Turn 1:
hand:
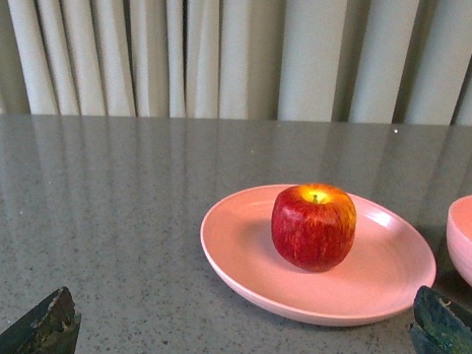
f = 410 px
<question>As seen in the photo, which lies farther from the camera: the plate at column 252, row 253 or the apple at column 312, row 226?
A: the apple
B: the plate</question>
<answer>B: the plate</answer>
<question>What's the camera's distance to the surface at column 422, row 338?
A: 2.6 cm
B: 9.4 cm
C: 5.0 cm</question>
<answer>B: 9.4 cm</answer>
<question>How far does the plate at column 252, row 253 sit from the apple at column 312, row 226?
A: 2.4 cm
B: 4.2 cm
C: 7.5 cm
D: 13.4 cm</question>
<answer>C: 7.5 cm</answer>
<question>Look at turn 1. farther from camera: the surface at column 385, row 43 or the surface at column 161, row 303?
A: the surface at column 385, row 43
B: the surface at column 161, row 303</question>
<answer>A: the surface at column 385, row 43</answer>
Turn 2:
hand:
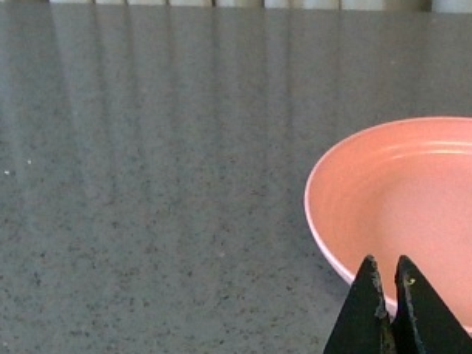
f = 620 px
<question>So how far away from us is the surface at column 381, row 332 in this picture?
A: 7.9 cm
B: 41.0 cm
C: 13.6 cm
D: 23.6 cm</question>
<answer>A: 7.9 cm</answer>
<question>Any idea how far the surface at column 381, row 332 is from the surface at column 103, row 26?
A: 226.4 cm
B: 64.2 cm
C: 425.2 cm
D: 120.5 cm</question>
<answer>B: 64.2 cm</answer>
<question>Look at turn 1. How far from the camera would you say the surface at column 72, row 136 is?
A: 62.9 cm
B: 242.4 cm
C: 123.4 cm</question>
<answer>A: 62.9 cm</answer>
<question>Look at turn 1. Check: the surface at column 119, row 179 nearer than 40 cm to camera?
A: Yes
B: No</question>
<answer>B: No</answer>
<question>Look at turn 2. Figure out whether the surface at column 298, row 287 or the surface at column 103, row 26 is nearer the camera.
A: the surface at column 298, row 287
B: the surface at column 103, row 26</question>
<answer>A: the surface at column 298, row 287</answer>
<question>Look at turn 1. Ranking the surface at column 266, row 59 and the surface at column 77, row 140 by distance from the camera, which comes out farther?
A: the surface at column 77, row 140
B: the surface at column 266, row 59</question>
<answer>B: the surface at column 266, row 59</answer>
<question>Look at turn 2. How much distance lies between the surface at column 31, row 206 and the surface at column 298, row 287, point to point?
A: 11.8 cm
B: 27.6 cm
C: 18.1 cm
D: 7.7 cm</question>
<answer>C: 18.1 cm</answer>
